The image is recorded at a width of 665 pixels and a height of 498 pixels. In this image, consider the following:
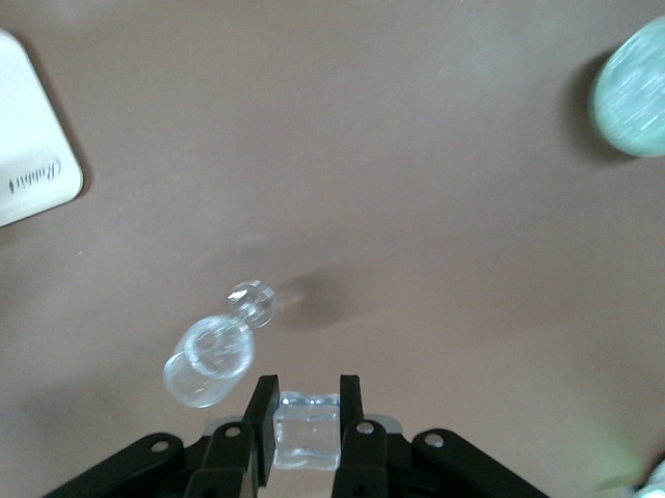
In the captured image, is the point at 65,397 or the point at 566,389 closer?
the point at 566,389

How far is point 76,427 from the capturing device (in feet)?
2.168

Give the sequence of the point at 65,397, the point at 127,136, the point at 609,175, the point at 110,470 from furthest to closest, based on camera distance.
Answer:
the point at 65,397 > the point at 127,136 > the point at 609,175 > the point at 110,470

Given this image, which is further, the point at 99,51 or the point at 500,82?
the point at 99,51

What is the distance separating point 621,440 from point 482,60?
570 mm

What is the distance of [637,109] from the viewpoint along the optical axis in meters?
0.450

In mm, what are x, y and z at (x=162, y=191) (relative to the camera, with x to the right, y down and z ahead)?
(-238, -82, 553)

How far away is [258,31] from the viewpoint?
49.5 centimetres

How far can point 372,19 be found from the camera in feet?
1.577

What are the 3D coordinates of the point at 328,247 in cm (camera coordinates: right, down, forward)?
(-0.8, -0.4, 55.1)

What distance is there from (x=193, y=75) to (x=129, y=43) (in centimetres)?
9.2

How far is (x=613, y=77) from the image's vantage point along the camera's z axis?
0.445 metres

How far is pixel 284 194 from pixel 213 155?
4.24 inches

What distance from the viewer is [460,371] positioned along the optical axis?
22.72 inches

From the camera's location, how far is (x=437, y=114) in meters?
0.499

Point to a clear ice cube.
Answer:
(306,427)

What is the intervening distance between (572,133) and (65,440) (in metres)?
0.894

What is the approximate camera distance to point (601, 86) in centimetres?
44.3
